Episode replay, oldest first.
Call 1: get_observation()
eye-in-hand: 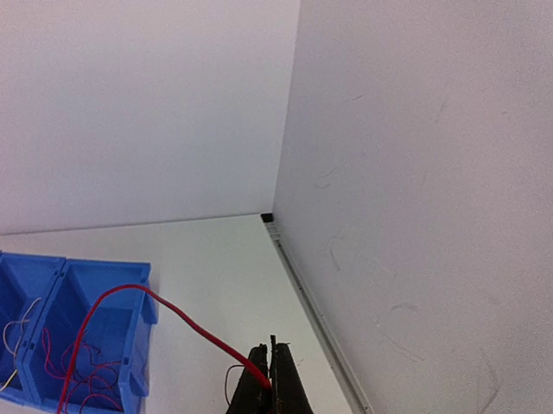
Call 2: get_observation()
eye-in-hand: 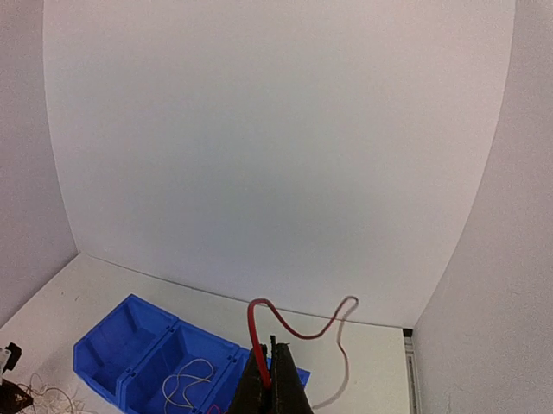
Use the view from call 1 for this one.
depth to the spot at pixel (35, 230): 59.3 centimetres.
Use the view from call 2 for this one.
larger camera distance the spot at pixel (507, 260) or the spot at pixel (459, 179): The spot at pixel (459, 179).
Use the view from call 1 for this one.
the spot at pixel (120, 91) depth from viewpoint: 50.5 centimetres.
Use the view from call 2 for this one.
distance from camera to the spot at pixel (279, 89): 55.2 centimetres.
